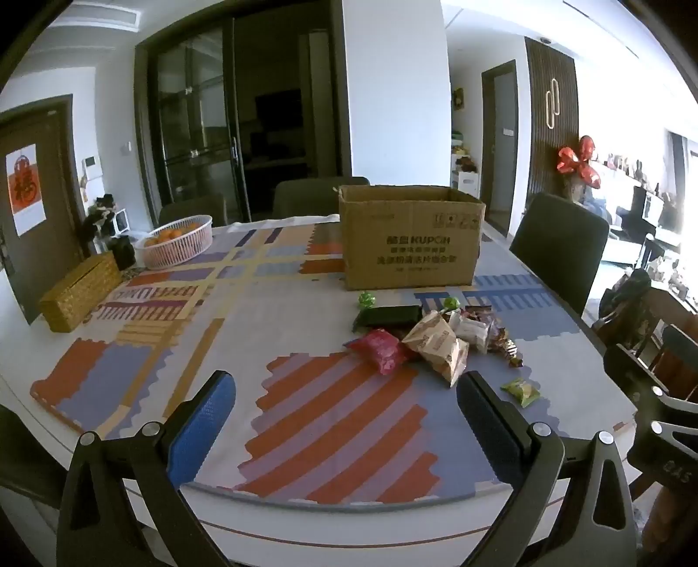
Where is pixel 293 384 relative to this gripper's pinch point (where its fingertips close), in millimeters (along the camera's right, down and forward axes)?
(-59, 67, 162)

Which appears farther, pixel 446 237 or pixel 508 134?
pixel 508 134

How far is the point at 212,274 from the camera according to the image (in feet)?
1.796

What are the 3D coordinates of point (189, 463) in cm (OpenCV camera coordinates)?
(-4.9, 5.2, 6.1)

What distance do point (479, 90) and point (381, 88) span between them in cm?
264.2

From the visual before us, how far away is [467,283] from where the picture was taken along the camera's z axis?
0.446 m

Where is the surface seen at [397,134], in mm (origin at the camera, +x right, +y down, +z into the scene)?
(297, -935, 1327)

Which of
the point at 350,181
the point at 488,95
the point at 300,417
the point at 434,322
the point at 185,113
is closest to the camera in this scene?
the point at 300,417

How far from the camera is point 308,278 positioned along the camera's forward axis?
49.9cm

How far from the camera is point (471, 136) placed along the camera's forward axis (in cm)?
310.8

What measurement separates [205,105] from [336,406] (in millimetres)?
2004

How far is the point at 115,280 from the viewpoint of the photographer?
55.2cm

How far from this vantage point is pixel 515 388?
0.246 metres

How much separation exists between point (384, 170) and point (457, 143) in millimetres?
3020

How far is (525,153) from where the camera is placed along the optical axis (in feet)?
6.409

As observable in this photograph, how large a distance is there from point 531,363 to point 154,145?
2378 millimetres

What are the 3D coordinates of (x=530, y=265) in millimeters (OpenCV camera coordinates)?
(657, -109, 787)

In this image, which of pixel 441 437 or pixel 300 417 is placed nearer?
pixel 441 437

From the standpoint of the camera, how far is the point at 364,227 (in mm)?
389

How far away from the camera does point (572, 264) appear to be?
612mm

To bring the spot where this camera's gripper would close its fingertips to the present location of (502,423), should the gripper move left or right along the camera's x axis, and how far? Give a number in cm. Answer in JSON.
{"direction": "right", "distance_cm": 4.9}

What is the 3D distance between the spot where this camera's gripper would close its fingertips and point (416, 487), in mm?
151

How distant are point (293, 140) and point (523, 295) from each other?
169.3 centimetres

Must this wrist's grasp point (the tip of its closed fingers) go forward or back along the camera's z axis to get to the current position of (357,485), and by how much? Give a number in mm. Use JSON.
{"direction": "forward", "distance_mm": 58}

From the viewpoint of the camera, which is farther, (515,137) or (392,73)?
(515,137)

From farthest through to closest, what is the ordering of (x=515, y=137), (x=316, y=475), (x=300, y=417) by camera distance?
(x=515, y=137)
(x=300, y=417)
(x=316, y=475)

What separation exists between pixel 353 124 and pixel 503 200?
259.3 cm
